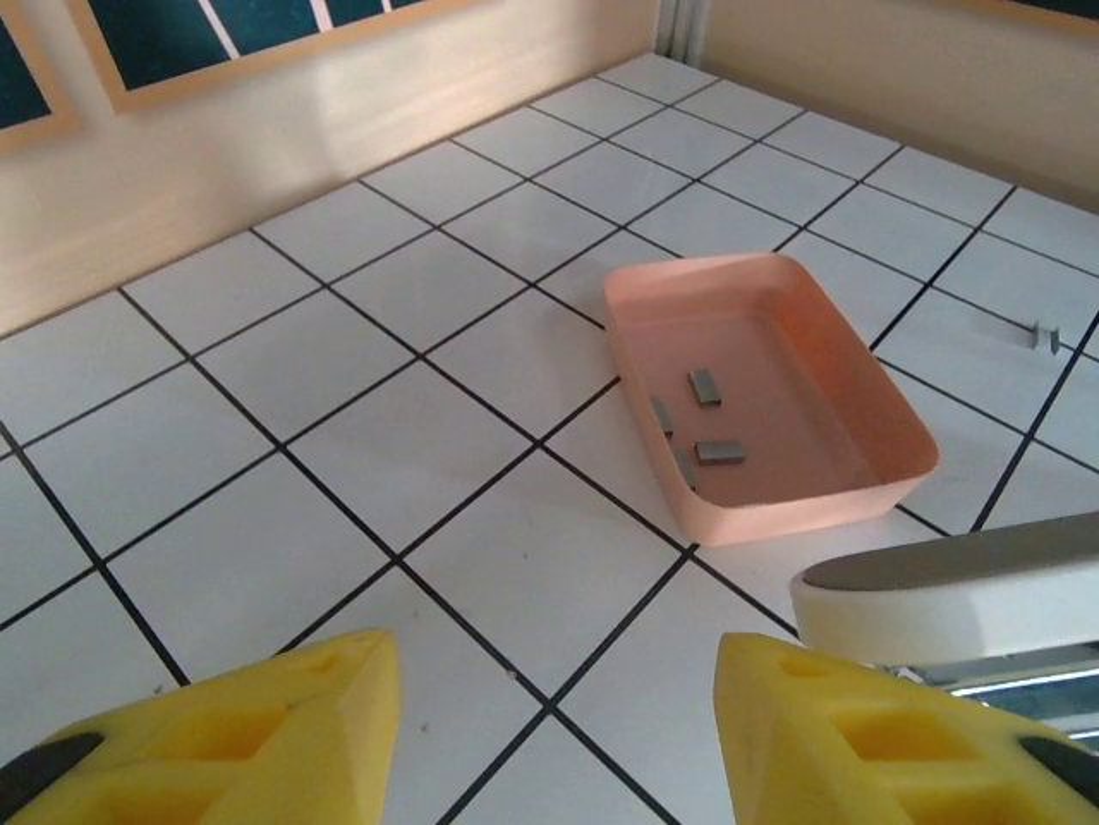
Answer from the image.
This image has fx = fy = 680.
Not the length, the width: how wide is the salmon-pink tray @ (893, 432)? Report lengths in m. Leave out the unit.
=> 0.134
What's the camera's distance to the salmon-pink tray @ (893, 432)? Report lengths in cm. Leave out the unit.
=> 35.0
